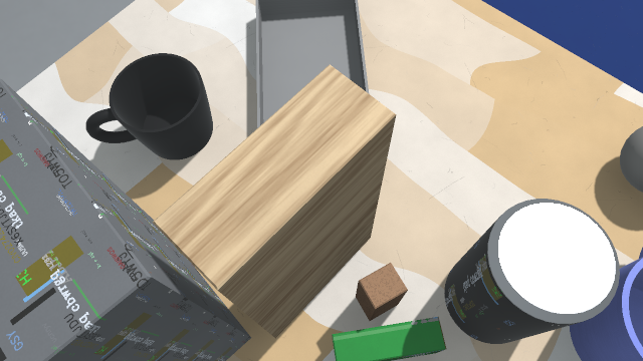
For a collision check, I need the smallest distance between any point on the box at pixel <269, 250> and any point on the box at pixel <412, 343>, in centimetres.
3.0cm.
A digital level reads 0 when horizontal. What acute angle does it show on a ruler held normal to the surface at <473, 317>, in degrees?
0 degrees.
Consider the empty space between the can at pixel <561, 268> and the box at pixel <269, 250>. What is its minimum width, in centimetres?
6.4cm.
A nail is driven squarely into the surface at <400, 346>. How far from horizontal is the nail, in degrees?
90 degrees.
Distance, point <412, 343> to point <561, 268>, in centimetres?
11.0cm.
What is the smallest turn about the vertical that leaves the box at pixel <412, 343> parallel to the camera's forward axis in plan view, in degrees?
85 degrees.
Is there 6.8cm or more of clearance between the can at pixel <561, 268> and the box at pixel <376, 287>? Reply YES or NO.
NO.
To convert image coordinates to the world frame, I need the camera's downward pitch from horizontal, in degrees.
66 degrees.
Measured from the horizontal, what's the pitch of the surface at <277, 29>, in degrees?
0 degrees.
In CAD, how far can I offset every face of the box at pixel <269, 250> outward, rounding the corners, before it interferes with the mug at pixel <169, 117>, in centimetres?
11.2cm.
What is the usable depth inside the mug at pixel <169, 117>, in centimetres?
5.1cm.
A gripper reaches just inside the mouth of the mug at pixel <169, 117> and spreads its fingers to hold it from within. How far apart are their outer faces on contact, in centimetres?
6.7cm.
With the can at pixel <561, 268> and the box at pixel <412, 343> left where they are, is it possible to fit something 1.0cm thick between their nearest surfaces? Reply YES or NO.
YES.
